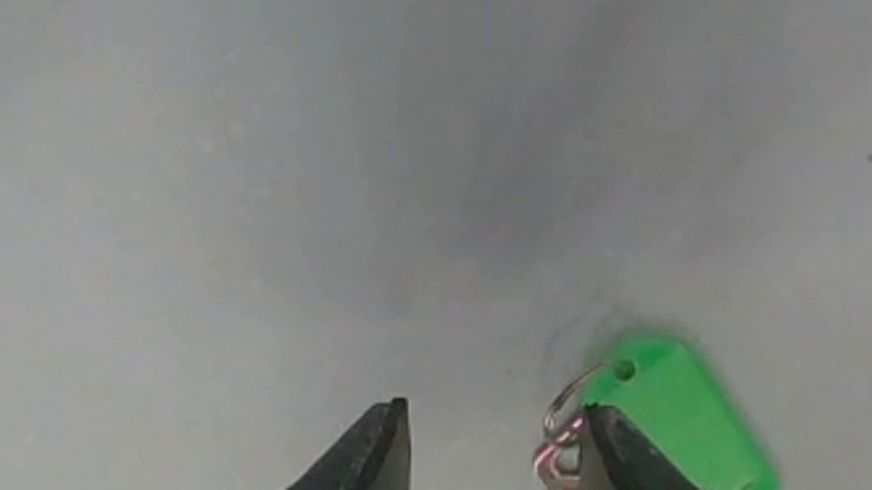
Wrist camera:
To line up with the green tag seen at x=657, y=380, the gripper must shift right.
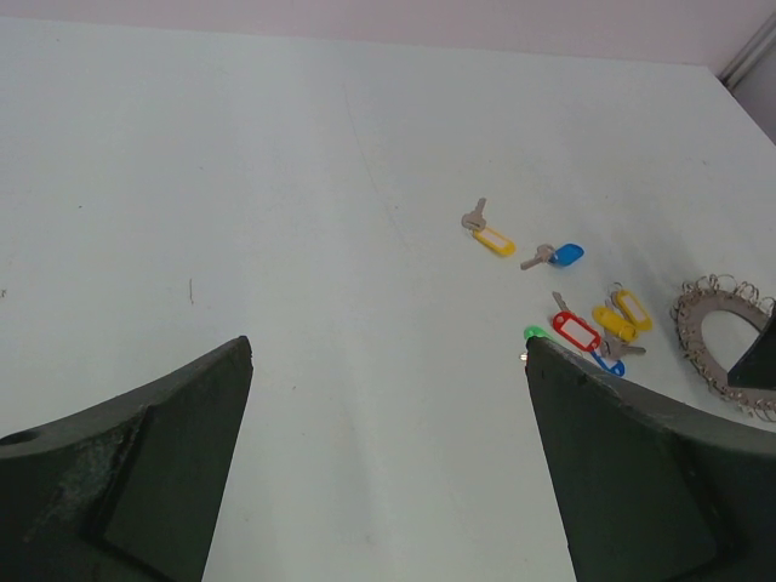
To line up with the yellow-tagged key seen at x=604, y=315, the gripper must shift right.
